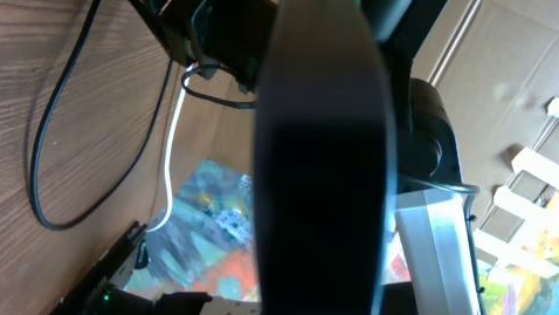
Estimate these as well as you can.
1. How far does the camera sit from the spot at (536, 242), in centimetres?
Its depth is about 99.2 cm.
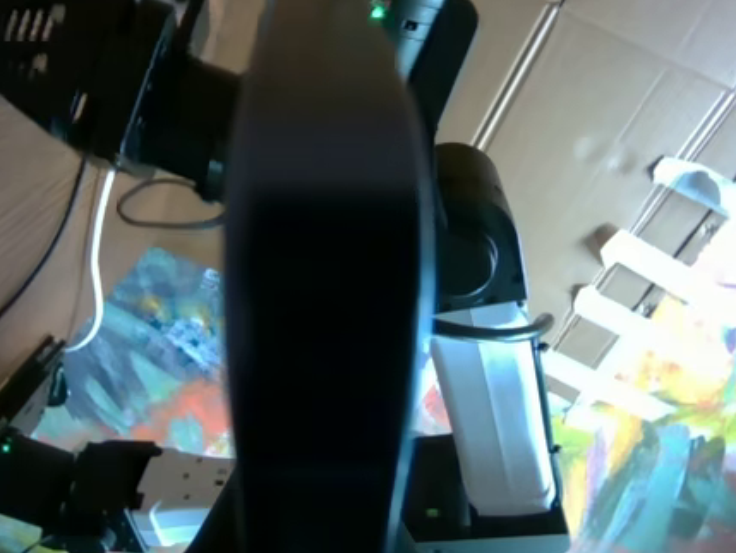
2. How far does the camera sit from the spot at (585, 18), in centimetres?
Its depth is about 83.8 cm.
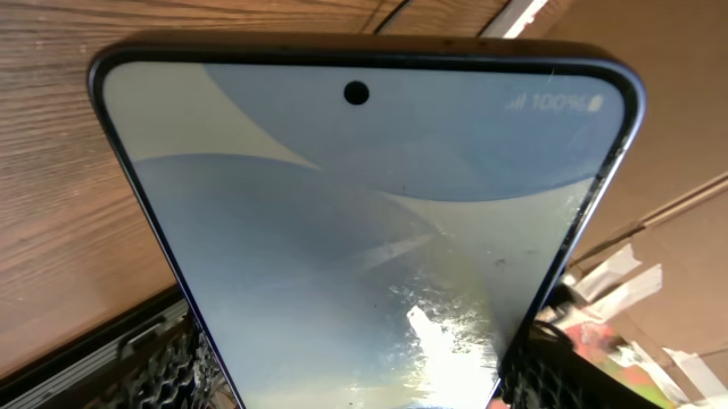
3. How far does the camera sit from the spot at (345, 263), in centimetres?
Its depth is about 7.2 cm.
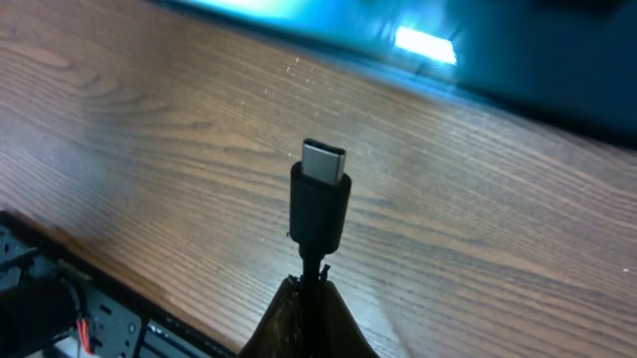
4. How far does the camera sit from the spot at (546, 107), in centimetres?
Its depth is about 22.7 cm.
